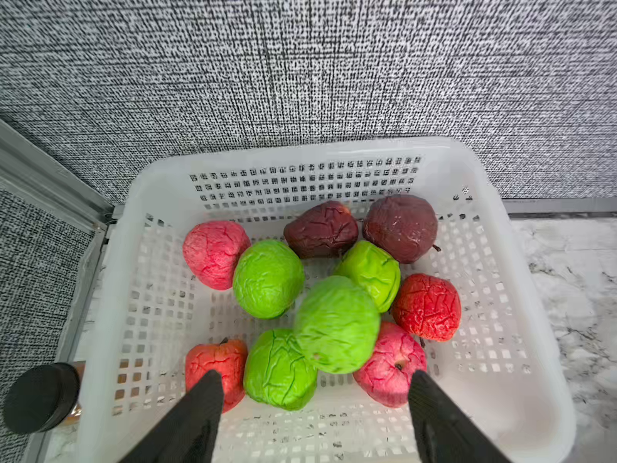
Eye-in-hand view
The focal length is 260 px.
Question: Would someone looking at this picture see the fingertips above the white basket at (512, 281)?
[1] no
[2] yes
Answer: 1

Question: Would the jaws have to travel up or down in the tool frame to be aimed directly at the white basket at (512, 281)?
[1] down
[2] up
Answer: 1

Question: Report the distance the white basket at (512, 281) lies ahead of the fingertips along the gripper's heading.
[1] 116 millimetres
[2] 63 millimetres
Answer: 1

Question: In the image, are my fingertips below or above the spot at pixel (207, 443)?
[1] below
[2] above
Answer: 2

